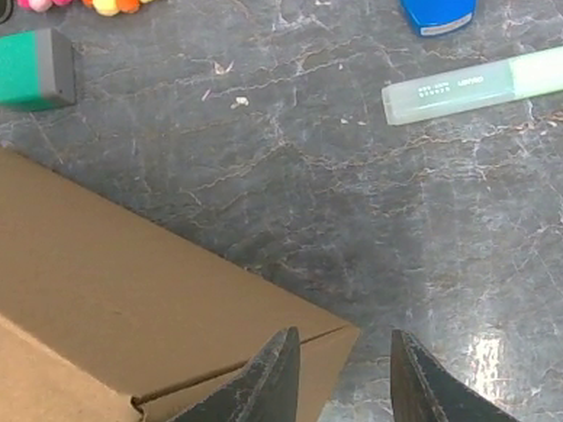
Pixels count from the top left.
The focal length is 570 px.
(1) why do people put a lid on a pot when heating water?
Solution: A lid traps heat and steam, so the water boils faster and uses less energy.
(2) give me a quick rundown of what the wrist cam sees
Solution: A brown cardboard box fills the lower left of a dark grey, cracked-looking surface, with two black gripper fingers at the bottom edge. A pale green pen or marker lies at the upper right, near a blue object at the top. There is also a green and grey block at the left and some colourful rounded pieces along the top edge.
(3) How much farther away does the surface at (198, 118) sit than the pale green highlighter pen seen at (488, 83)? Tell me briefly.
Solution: About 55 millimetres further away.
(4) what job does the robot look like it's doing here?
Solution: It might be about to pick up or move something on the surface, but the exact task isn't clear from this photo.
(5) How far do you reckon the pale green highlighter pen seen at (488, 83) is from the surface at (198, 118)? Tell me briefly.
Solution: approx 173 millimetres
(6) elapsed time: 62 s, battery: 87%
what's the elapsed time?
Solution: 62 seconds
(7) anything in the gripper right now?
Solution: Nothing is clearly held; the fingers are open, with one overlapping the cardboard box in view.
